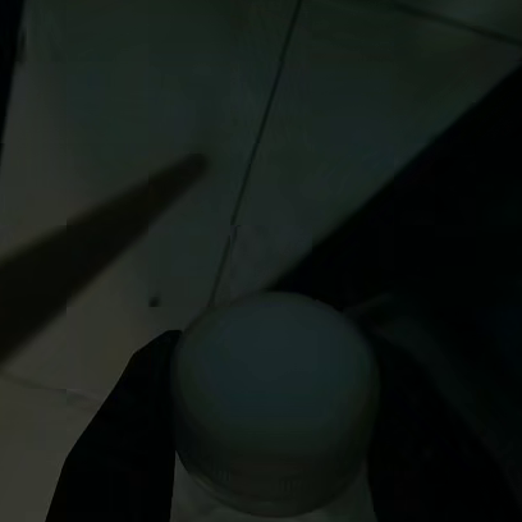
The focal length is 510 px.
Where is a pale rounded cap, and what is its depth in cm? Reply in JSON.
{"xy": [274, 388], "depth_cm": 7.9}
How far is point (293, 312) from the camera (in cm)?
9.0
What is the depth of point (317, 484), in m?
0.08
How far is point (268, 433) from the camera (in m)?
0.08
